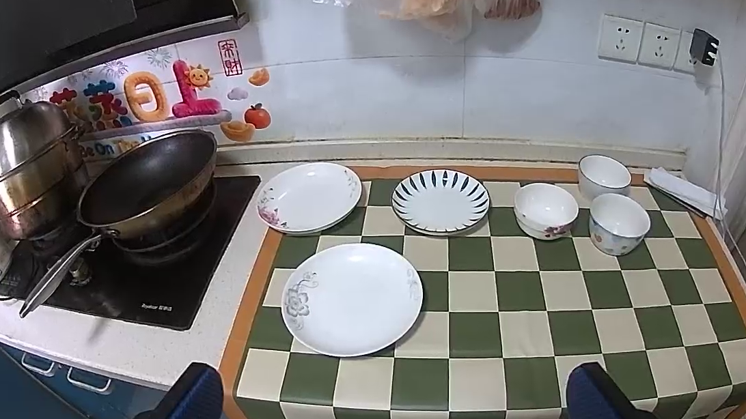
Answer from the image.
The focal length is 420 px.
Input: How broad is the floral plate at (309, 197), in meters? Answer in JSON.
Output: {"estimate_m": 0.202}
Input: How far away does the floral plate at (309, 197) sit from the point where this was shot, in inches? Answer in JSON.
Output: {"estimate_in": 32.5}
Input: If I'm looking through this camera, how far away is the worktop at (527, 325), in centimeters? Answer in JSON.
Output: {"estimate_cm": 58.0}
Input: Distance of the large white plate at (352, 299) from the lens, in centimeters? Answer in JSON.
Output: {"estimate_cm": 63.5}
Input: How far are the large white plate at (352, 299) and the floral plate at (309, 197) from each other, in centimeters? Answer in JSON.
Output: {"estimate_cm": 28.1}
